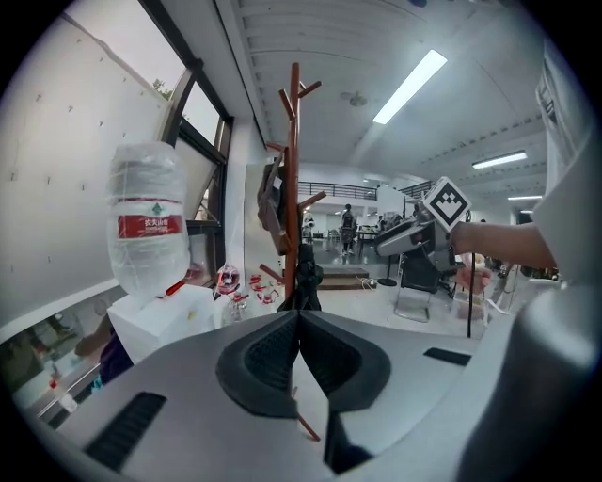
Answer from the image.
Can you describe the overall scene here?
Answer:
This is a bright indoor space with a white ceiling, strip lights and windows on the left, seen through a fisheye lens above a gripper with black jaws. A wooden coat stand with a dark item hanging on it stands near the middle, with a large clear water jug on the left. On the right, an arm reaches in beside a gray device with a black-and-white square marker.
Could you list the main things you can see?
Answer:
Coat stand, water jug, white box, gripper jaws, windows, ceiling lights, black-and-white marker, person's arm
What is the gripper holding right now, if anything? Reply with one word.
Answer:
Nothing
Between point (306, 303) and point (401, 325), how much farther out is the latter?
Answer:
95cm
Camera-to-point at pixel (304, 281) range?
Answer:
37cm
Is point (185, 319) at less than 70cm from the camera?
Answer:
Yes
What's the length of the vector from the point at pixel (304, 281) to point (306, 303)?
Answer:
6cm
